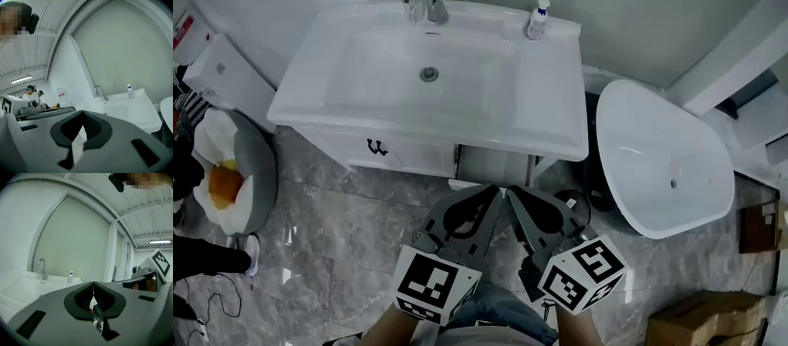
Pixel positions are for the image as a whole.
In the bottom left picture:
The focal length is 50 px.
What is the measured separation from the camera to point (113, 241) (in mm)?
1212

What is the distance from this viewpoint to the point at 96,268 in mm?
1129

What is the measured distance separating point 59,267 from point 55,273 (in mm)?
119

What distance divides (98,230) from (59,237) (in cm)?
89.1

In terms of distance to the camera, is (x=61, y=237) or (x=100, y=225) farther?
(x=100, y=225)

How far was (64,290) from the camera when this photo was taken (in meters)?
0.07

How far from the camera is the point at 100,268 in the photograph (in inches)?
46.62

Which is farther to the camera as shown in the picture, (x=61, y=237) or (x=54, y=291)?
(x=61, y=237)

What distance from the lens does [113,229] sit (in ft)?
4.08

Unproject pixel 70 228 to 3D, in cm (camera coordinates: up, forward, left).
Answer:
(53.2, 80.8, 28.5)

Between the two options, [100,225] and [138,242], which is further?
[138,242]

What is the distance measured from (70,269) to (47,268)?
361 millimetres

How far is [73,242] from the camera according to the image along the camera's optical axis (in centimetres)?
84.7

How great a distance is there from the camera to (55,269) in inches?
28.67

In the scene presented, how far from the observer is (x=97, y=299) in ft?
0.29

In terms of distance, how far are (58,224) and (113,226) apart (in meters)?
1.44

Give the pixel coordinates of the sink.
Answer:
(22, 281)

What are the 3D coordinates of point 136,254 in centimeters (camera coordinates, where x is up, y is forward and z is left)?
(36.4, 256.2, -339.5)
